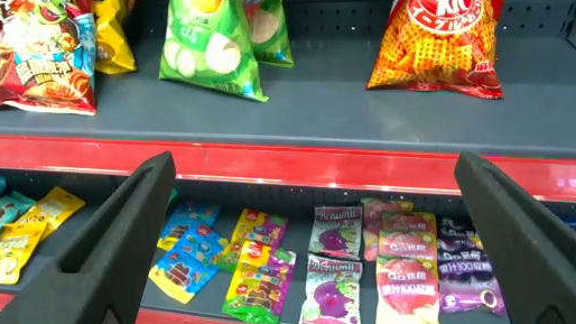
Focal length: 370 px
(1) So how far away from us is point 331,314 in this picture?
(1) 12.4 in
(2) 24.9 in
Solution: (2)
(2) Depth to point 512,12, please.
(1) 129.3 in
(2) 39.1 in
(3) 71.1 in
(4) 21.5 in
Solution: (4)
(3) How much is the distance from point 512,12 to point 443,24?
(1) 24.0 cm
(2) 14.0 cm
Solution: (1)
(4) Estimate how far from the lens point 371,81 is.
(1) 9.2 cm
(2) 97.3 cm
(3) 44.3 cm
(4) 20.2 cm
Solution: (3)
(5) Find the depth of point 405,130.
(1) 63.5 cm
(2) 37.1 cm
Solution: (2)
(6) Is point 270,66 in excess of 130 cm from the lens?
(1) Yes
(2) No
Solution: (2)
